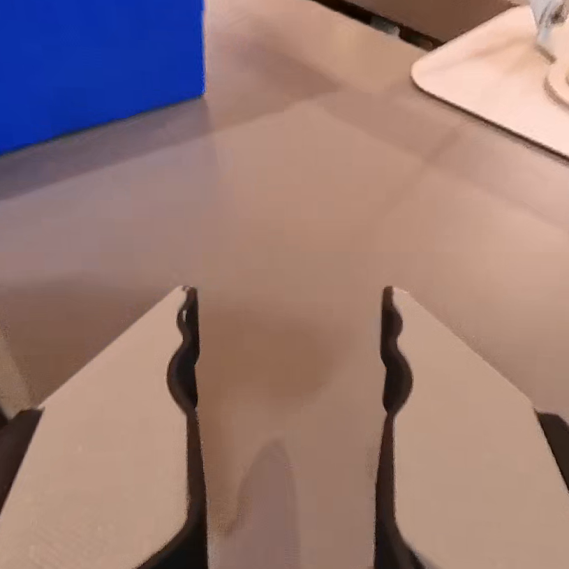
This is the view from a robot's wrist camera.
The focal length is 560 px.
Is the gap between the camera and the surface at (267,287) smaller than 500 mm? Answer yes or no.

Yes.

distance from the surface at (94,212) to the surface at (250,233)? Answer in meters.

0.085 m.

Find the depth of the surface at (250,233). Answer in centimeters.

29.2 cm.

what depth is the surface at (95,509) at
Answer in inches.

2.8 in.

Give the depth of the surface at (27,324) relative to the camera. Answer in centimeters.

25.1 cm.

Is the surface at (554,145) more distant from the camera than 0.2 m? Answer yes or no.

Yes.

